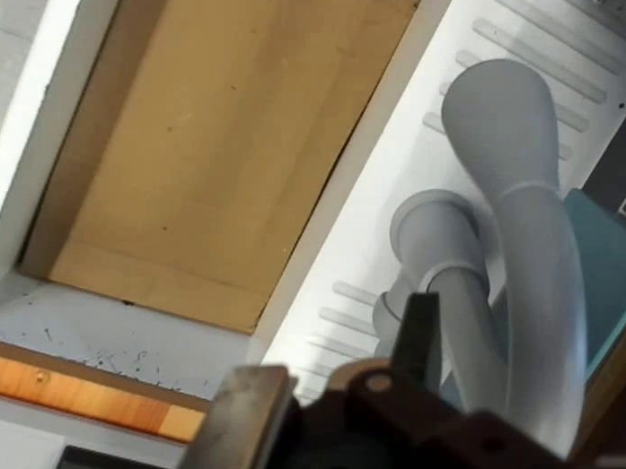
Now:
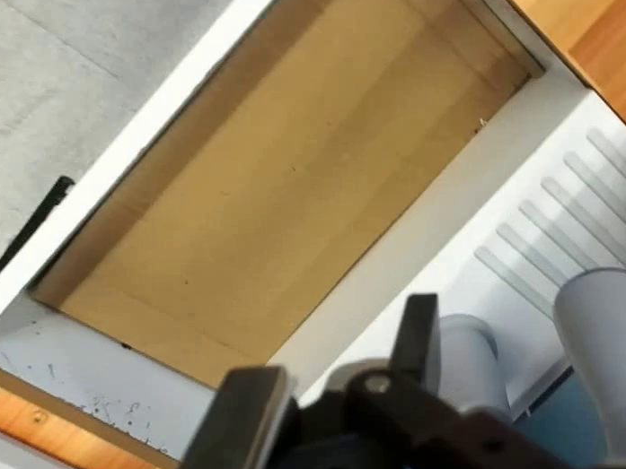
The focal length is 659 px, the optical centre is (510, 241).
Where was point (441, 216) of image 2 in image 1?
[388, 97]
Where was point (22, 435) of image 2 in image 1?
[32, 397]
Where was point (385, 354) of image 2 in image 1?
[363, 249]
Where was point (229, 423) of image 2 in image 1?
on the gripper
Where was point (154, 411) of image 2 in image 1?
[163, 356]
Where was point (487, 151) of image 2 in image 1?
[422, 18]
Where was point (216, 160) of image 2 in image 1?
[151, 94]
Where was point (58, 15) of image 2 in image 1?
[21, 20]
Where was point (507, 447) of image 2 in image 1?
on the gripper
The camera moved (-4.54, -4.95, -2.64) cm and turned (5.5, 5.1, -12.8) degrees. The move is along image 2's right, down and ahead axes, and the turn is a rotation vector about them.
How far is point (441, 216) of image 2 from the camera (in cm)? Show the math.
Same point in image 1: (388, 97)
Lens distortion: small
Corrected for the turn = (388, 97) rotated by (-5.5, -5.1, 12.8) degrees = (358, 130)
Disparity in y = 130 − 216 = -86 px
Pixels from centre = 130 − 241 = -111 px
Depth = (focal length × move down − pixels from centre × move ahead) ÷ disparity = (659 × (-4.95) − (-111) × (-2.64)) ÷ (-86) = (-3262.05 − 293.04) ÷ (-86) = -3555.09 ÷ (-86) = 41.3 cm
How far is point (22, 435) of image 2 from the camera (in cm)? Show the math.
Same point in image 1: (32, 397)
Lens distortion: small
Corrected for the turn = (32, 397) rotated by (-5.5, -5.1, 12.8) degrees = (-108, 351)
Disparity in x = -108 − 22 = -130 px
Pixels from centre = -108 − 510 = -618 px
Depth = (focal length × move right − pixels from centre × move ahead) ÷ disparity = (659 × (-4.54) − (-618) × (-2.64)) ÷ (-130) = (-2991.86 − 1631.52) ÷ (-130) = -4623.38 ÷ (-130) = 35.6 cm
